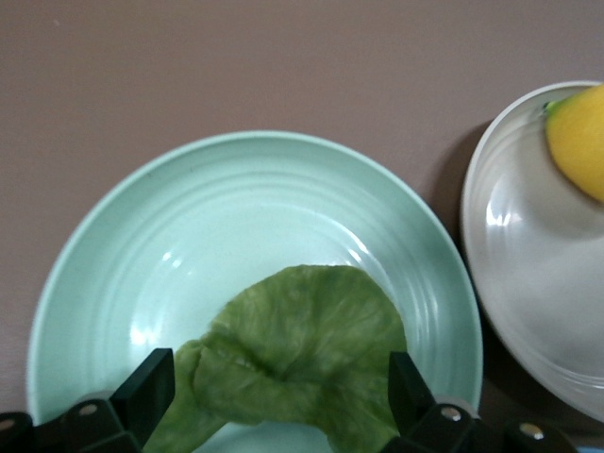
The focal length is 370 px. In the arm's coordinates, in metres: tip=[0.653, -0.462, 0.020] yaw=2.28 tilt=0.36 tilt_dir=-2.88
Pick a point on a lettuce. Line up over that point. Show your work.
Lettuce: at (302, 350)
Going straight down, the gripper lands at: (280, 366)
Gap right in the picture ≈ 0.010 m
Gap up in the picture ≈ 0.007 m
Picture right, in the arm's axes = (cos(yaw), sin(yaw)) = (cos(2.28), sin(2.28)) = (-0.651, 0.759)
Picture up, in the arm's axes = (-sin(yaw), cos(yaw)) = (-0.759, -0.651)
Move = gap right · picture right + gap up · picture up = 0.010 · (-0.651, 0.759) + 0.007 · (-0.759, -0.651) = (-0.012, 0.003) m
New position = tip + move = (0.653, -0.462) + (-0.012, 0.003) = (0.641, -0.459) m
Distance to move = √((-0.012)² + 0.003²) = 0.012 m
Already lined up (within 0.02 m)? 0.012 < 0.02, so yes
